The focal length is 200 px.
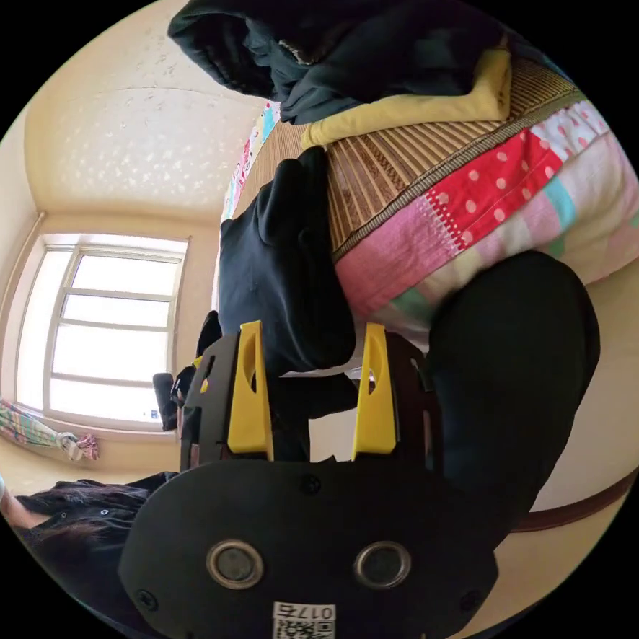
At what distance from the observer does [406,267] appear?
0.477ft

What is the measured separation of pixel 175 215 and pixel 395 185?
7.213 feet

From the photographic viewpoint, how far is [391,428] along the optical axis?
63 mm

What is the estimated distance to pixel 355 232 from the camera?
0.540 ft

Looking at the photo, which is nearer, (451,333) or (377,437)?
(377,437)

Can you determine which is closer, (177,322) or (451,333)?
(451,333)

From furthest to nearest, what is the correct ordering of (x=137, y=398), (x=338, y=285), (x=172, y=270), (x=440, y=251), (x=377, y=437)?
(x=172, y=270)
(x=137, y=398)
(x=338, y=285)
(x=440, y=251)
(x=377, y=437)

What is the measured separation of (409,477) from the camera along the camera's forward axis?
4.3cm

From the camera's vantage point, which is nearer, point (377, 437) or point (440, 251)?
point (377, 437)

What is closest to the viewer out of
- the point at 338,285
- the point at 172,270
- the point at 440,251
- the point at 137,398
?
the point at 440,251

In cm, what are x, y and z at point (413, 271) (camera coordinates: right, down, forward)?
(7.2, -3.7, 14.4)

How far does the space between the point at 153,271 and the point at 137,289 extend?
0.24 metres

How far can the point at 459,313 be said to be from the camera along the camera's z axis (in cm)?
13.4

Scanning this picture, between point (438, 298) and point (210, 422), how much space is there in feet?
0.57

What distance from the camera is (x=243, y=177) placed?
0.86m

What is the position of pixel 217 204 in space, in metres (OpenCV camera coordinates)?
(-0.919, -1.069, 1.543)

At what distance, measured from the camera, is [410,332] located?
8.12 inches

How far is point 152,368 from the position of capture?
1.30 m

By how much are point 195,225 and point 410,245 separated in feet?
7.02

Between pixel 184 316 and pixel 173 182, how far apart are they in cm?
116.7

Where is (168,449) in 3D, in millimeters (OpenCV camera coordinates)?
(-1142, 977, 1060)

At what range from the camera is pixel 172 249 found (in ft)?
5.14

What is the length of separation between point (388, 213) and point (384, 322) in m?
0.10
